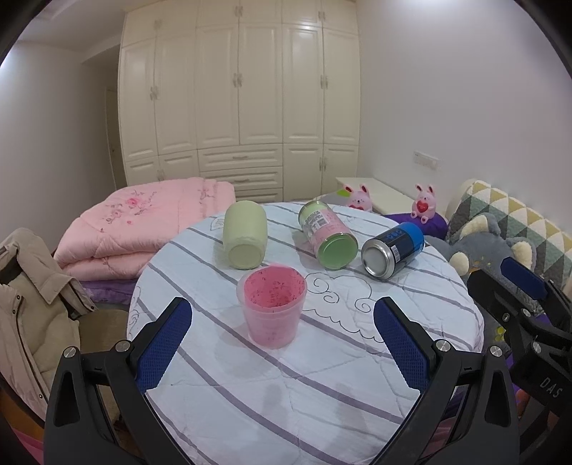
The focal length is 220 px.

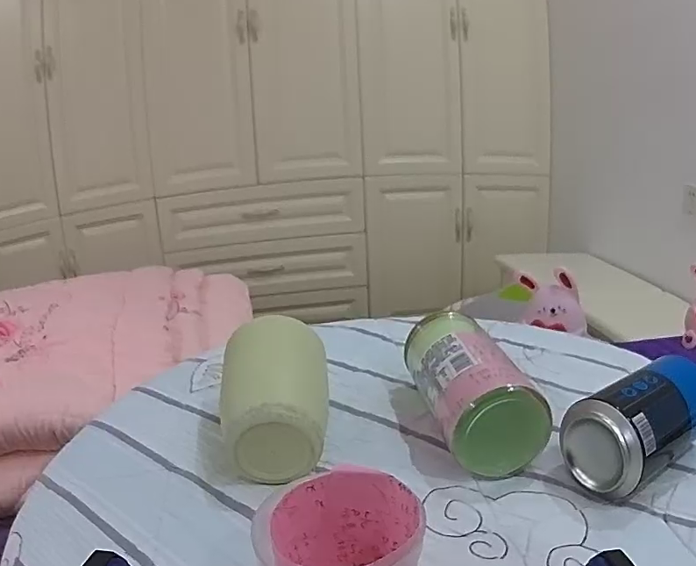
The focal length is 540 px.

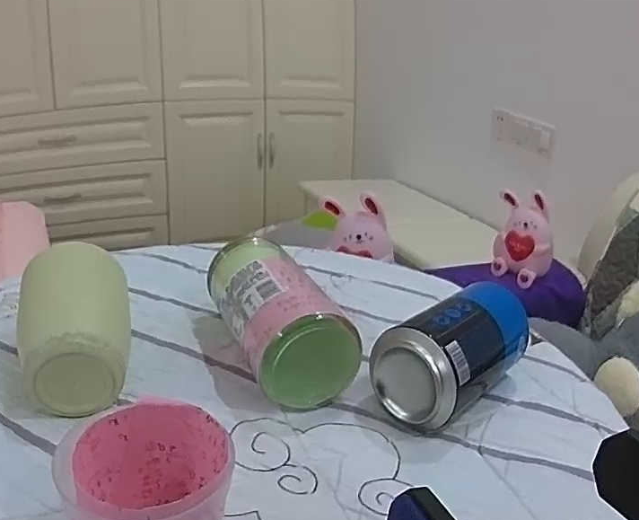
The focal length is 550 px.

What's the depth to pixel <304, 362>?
~31.6 centimetres
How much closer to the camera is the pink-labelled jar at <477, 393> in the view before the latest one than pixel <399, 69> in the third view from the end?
83.8 centimetres
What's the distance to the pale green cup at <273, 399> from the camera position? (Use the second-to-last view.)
~31.1 centimetres
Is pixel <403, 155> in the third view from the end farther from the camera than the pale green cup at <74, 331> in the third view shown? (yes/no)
yes
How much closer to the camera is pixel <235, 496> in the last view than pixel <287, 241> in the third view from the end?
15.6 centimetres
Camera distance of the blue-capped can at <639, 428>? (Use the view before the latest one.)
~26.3 centimetres
